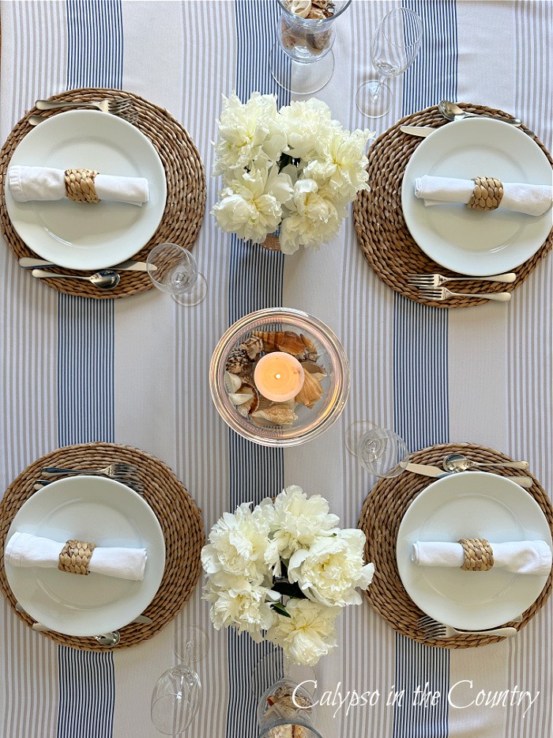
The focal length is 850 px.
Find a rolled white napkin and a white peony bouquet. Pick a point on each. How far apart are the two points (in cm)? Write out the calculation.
Rolled white napkin: at (97, 562), depth ≈ 141.9 cm
White peony bouquet: at (285, 572), depth ≈ 128.8 cm
Difference across the image ≈ 31.4 cm
Depth difference = 141.9 - 128.8 = 13.1 cm
Total distance = √(difference across the image² + depth difference²) = √(31.4² + 13.1²) = 34.0 cm
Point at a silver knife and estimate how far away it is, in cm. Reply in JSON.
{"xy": [120, 267], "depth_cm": 146.5}
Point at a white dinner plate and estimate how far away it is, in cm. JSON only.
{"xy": [84, 219], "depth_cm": 146.1}
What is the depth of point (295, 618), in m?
1.242
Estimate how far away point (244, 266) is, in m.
1.510
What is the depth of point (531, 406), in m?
1.537
